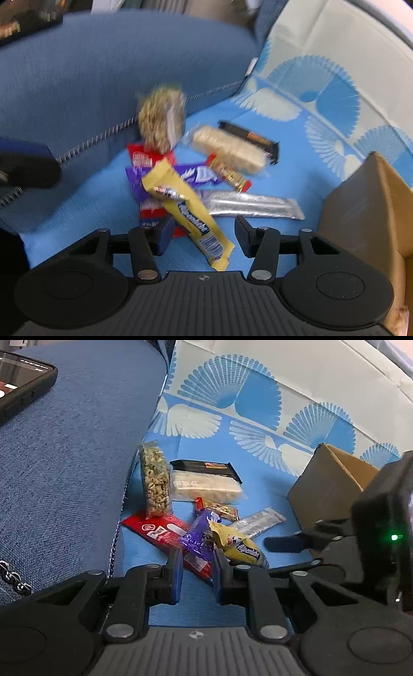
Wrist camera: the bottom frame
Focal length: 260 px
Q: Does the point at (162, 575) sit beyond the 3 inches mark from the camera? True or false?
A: True.
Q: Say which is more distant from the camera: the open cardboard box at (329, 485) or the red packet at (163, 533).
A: The open cardboard box.
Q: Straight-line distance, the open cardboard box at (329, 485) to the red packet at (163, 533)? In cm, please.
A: 26.6 centimetres.
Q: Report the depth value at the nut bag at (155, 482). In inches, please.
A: 10.9 inches.
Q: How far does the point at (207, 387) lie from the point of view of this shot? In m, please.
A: 0.595 metres.
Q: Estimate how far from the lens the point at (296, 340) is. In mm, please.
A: 563 millimetres.
